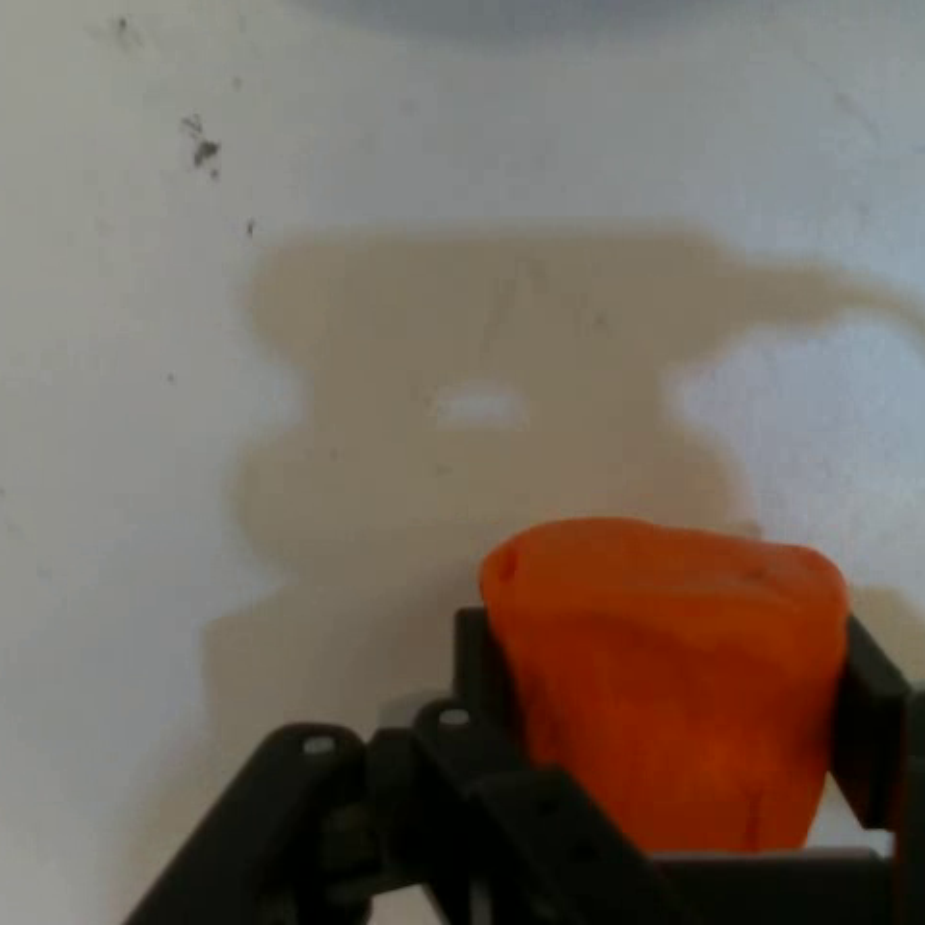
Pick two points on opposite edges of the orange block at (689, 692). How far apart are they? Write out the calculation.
True size ≈ 4.3 cm
Endpoints: (511, 665), (831, 714)
Size in the image = √((831 - 511)² + (714 - 665)²) = 324 px
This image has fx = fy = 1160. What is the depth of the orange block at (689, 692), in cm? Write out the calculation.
Depth = focal length · true size / size in the image = 1160 · 4.3 / 324 = 15.4 cm
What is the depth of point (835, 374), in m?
0.23
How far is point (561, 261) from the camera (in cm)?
23.6
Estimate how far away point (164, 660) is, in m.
0.26
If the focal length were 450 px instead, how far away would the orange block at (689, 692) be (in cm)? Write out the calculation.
Depth = focal length · true size / size in the image = 450 · 4.3 / 324 = 6.0 cm
